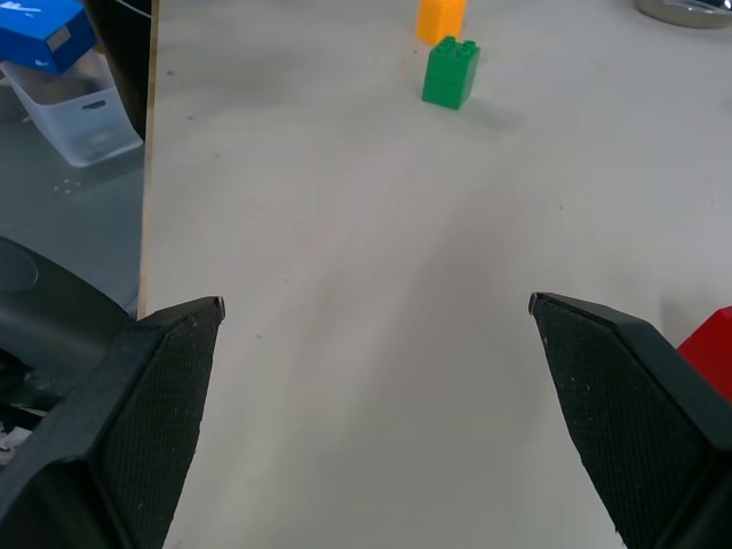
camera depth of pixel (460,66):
12.9 in
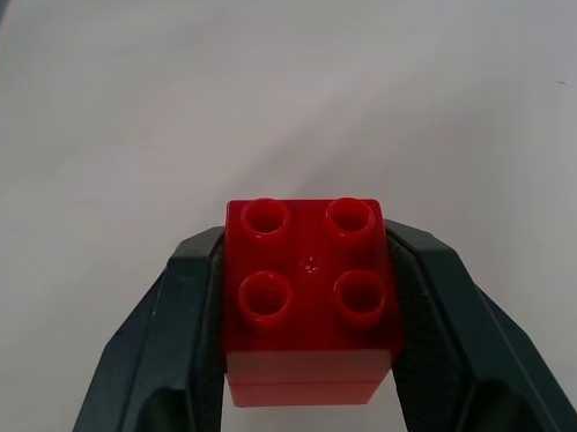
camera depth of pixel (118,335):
2.5 in
